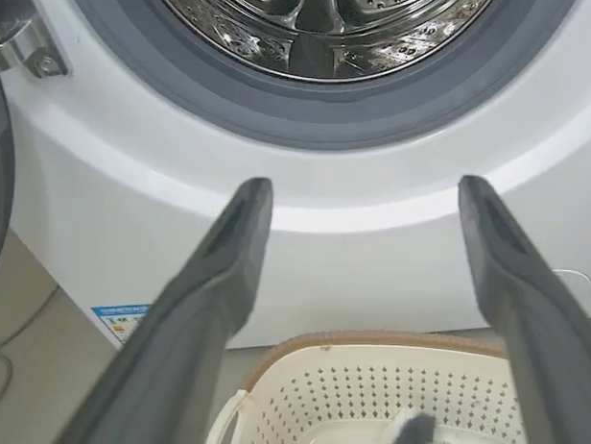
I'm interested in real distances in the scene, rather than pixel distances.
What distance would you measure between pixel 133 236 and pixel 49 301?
1.249ft

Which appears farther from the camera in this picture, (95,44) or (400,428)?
(400,428)

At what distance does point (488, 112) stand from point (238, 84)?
0.208 metres

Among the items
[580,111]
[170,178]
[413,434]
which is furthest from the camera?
[413,434]

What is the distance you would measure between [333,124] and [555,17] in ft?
0.591

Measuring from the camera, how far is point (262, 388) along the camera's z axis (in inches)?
18.05

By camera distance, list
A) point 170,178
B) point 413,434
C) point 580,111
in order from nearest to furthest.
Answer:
point 580,111 → point 170,178 → point 413,434

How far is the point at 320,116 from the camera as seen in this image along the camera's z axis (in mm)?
380

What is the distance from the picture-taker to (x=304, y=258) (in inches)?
18.18

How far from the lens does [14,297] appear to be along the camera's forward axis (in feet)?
2.522

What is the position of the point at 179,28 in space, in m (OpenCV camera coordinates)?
(-0.097, -0.160, 0.392)

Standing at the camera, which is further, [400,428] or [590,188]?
[400,428]

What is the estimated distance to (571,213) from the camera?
0.395 m

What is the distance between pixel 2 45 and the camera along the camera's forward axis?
30.3 centimetres

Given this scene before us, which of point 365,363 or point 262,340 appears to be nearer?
point 365,363

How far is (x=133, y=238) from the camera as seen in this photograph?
0.452 metres

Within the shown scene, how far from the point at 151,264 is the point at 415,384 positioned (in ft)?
0.935

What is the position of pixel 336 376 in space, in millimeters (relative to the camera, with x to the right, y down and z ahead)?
(41, 153, 490)

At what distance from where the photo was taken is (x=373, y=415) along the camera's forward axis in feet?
1.749

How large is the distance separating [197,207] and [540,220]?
30.5cm

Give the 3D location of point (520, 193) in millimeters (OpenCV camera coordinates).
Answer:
(190, -22, 380)

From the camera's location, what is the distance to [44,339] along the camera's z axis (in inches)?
27.99

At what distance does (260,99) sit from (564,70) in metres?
0.239
